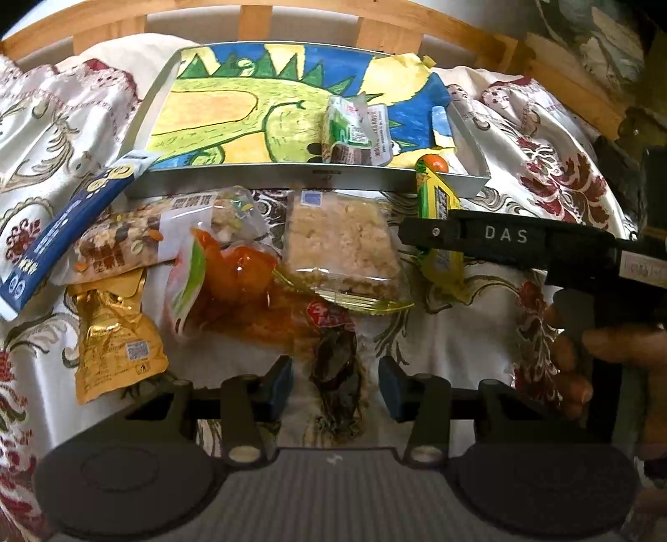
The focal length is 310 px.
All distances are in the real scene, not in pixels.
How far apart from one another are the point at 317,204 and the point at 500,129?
279mm

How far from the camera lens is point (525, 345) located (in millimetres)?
166

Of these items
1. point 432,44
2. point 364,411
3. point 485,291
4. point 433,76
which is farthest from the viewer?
point 432,44

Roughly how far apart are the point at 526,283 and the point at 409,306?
9.4 cm

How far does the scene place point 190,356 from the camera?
0.16m

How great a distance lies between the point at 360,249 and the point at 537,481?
16.9cm

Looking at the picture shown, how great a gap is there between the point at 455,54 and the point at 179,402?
0.66 m

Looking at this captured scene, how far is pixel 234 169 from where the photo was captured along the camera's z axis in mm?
217

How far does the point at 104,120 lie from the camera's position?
21.9 cm

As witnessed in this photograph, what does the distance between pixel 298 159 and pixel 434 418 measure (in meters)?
0.26

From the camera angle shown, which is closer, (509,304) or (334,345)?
(334,345)

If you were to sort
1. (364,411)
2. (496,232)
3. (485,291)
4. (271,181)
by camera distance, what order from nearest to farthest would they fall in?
(496,232) → (364,411) → (485,291) → (271,181)

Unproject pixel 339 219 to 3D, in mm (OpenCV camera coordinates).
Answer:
(2, -49, 213)

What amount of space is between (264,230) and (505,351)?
168 mm

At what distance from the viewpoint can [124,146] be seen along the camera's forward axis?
0.21m

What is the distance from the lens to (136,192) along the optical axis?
218 millimetres

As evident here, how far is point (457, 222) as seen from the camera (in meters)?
0.14

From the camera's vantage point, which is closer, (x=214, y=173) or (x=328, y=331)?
(x=328, y=331)

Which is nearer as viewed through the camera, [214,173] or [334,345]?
[334,345]

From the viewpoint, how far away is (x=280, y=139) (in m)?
0.28

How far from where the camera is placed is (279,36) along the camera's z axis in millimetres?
344

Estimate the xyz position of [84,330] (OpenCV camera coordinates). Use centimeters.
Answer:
(-15.4, 2.5, 14.1)

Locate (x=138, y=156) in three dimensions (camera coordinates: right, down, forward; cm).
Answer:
(-15.7, -10.6, 19.3)
